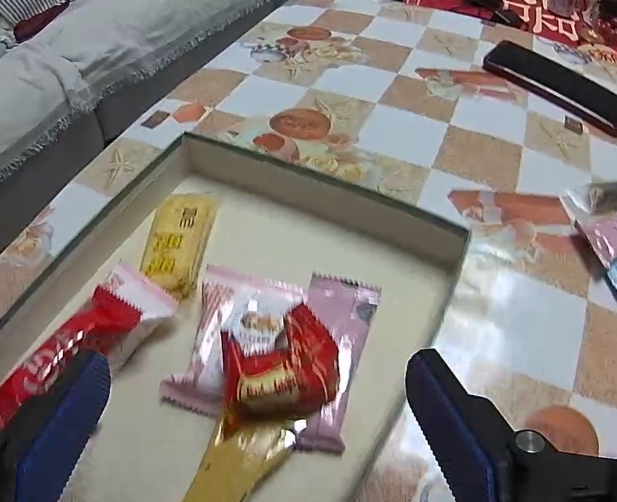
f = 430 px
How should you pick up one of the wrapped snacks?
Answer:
Close your gripper gently around the middle of the wrapper so you don't crush what's inside.
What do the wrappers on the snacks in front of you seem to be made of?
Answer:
Thin, shiny plastic film
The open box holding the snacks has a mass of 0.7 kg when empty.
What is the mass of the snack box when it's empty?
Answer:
The box has a mass of 0.7 kg when empty.
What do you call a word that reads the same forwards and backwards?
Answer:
A word that reads the same in both directions is called a palindrome.
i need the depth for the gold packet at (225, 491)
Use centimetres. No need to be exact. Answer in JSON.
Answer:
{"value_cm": 16}
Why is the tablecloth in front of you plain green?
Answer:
It isn't plain green; it has a brown and white checked pattern with shells and flowers.
